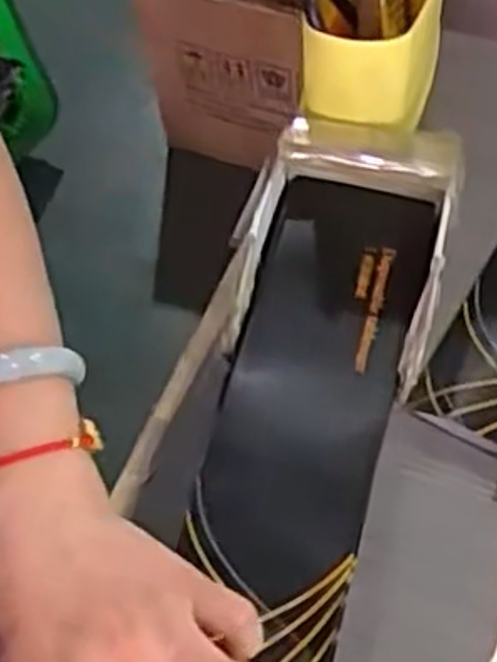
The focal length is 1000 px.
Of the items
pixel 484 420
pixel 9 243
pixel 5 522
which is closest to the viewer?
pixel 5 522

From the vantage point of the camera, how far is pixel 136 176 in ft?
4.726

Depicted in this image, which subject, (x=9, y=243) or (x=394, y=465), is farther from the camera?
(x=394, y=465)

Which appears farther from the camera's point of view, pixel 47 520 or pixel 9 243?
pixel 9 243

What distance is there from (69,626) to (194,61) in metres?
1.003

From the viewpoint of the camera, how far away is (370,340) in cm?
51.2

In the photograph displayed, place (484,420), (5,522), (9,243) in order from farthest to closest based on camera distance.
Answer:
1. (484,420)
2. (9,243)
3. (5,522)

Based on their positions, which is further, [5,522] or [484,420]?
[484,420]

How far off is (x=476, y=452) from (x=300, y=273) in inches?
5.23

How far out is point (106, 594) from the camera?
379mm

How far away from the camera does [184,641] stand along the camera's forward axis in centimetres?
37.6

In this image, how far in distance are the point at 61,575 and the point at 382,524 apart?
183 mm

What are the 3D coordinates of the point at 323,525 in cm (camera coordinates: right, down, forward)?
(3.5, 8.9, 45.4)

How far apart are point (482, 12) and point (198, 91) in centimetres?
70.3

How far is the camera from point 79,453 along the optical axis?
1.325ft

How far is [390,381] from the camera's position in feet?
1.632

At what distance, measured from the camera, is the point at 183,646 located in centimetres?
37.5

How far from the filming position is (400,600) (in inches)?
18.89

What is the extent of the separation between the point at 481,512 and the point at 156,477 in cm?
16.5

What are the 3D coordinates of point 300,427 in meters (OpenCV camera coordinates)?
(0.026, 0.047, 0.487)

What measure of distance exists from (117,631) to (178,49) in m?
1.006

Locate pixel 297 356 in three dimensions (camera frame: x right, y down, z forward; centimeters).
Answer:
(2.5, 1.3, 51.4)

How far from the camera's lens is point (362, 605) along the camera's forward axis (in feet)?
1.572
